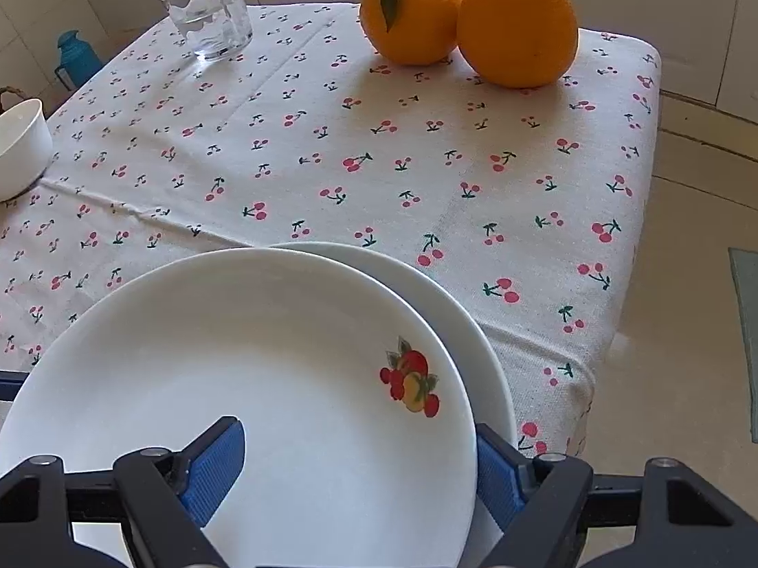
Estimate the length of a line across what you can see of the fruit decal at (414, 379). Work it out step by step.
Physical span ≈ 1.4 cm
Edges: (399, 400), (427, 363)
Span in pixels = sqrt((427 - 399)^2 + (400 - 363)^2) = 46 px
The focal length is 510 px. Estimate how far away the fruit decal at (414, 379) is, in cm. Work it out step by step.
Depth = focal length * physical span / span in pixels = 510 * 1.4 / 46 = 15.5 cm
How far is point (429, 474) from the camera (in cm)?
13.1
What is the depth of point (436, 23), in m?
0.301
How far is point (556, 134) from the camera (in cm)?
27.6
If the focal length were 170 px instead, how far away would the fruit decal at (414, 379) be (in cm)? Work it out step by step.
Depth = focal length * physical span / span in pixels = 170 * 1.4 / 46 = 5.2 cm
